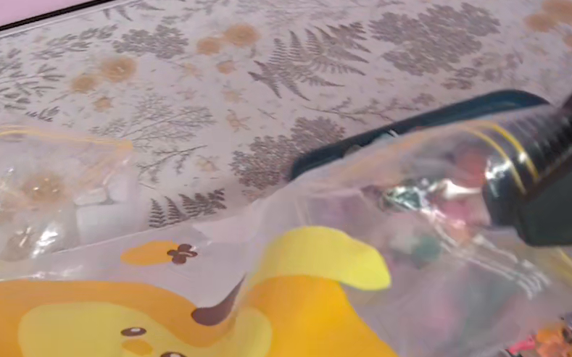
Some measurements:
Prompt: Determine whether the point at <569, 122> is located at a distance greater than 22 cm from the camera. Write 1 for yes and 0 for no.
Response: 0

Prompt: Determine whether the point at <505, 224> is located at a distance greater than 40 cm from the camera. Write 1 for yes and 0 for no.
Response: 0

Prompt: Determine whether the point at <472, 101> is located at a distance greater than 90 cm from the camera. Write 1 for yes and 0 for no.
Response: 0

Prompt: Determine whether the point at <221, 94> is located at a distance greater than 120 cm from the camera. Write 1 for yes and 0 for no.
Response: 0

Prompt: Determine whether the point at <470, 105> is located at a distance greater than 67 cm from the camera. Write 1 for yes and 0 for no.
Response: 0

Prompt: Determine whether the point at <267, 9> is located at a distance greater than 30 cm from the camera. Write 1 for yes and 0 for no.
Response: 1

